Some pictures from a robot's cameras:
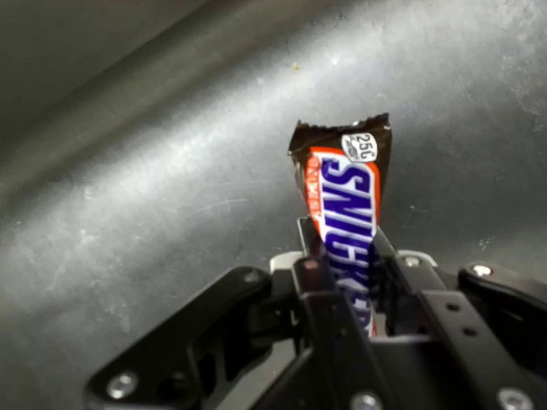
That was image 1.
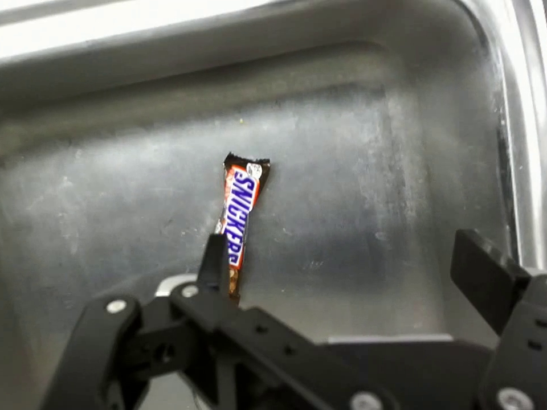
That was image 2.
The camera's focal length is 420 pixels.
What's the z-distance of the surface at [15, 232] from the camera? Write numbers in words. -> Thirty-four centimetres.
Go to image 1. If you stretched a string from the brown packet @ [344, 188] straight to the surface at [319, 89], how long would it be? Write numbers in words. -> Nine centimetres.
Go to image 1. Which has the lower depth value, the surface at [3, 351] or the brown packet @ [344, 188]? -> The brown packet @ [344, 188].
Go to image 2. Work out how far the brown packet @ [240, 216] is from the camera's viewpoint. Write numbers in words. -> Thirty-three centimetres.
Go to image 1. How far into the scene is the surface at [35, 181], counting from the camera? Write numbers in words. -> Twenty-three centimetres.
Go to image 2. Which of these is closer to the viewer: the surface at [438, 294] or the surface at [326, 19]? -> The surface at [326, 19].
